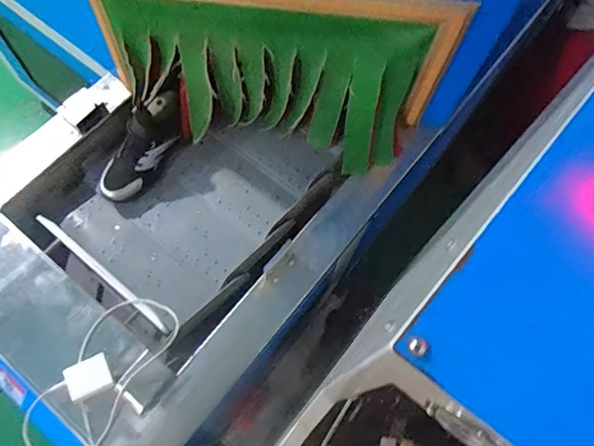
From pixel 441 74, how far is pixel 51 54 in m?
1.083

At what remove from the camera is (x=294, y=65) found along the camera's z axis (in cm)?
77.7

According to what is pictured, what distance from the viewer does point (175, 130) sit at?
0.835 m

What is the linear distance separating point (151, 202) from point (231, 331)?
11.43 inches

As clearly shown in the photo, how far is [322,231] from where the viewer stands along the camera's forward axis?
32.64 inches

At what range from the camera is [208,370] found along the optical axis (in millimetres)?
717

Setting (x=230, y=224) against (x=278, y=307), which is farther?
(x=230, y=224)

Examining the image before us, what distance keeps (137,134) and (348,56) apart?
385mm

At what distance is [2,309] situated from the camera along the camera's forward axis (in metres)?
0.722

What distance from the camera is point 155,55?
0.756 m

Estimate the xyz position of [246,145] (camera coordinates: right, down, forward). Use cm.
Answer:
(-9.7, -14.8, 88.9)

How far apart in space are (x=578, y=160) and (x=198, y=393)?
2.008ft

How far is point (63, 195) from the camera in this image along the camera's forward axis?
825 millimetres

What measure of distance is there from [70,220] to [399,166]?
0.612 metres

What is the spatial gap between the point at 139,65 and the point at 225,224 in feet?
1.003

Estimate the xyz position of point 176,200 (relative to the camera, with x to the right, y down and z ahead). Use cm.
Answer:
(-22.6, -4.2, 86.4)

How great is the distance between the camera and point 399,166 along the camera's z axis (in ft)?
2.894

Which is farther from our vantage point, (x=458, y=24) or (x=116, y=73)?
(x=116, y=73)

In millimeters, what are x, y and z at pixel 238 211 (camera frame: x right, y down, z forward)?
(-109, -22, 861)

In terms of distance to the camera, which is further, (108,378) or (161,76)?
(161,76)

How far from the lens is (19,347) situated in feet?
2.341
